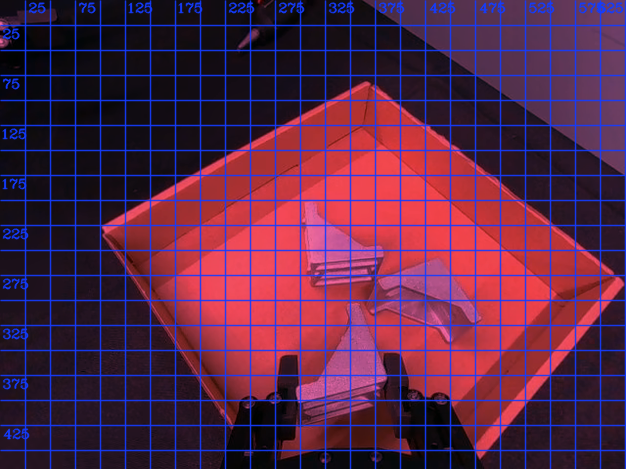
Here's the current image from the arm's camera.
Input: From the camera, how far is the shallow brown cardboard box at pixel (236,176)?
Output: 24.4 centimetres.
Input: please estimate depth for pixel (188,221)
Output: 24.1 centimetres.
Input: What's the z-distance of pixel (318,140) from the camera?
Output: 27.7 centimetres.
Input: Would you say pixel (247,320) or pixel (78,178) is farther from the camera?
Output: Pixel (78,178).
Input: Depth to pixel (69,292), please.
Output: 22.7 centimetres.
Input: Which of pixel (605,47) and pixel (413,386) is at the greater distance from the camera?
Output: Pixel (605,47).
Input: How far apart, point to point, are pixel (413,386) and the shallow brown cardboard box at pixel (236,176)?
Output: 16.2 centimetres.
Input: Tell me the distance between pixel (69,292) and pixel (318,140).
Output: 18.7 centimetres.
